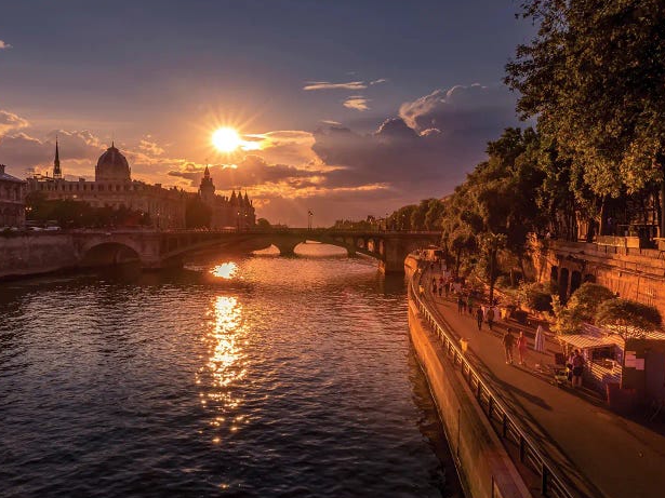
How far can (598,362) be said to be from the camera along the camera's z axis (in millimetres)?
22657

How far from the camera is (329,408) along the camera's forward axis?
91.7 feet

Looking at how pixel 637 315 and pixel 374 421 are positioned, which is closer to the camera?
pixel 637 315

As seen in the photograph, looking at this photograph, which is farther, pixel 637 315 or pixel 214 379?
pixel 214 379

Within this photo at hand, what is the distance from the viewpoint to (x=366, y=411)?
2777 cm

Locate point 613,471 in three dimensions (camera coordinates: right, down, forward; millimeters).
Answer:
(7498, 5955, 15057)

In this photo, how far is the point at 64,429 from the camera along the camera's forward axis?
24.7 m

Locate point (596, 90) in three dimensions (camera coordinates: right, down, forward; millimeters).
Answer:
(12744, -7699, 27060)

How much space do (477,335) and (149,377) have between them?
2009 centimetres

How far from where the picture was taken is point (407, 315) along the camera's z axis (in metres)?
56.7

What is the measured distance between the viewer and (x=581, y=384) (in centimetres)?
2293

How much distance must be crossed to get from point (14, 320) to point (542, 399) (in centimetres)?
4771

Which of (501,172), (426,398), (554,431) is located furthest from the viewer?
(501,172)

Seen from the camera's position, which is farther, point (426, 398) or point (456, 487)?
point (426, 398)

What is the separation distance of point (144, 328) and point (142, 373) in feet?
48.5

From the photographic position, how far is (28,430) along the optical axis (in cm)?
2451

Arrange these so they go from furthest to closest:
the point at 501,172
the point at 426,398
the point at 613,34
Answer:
the point at 501,172, the point at 426,398, the point at 613,34

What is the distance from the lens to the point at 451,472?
2123 cm

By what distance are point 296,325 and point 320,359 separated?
13073mm

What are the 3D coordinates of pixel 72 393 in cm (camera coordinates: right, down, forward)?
(-1438, 803, 2968)

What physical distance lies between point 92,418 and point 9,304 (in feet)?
137

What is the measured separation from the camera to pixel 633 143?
88.5 feet

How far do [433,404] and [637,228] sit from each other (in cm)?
3775
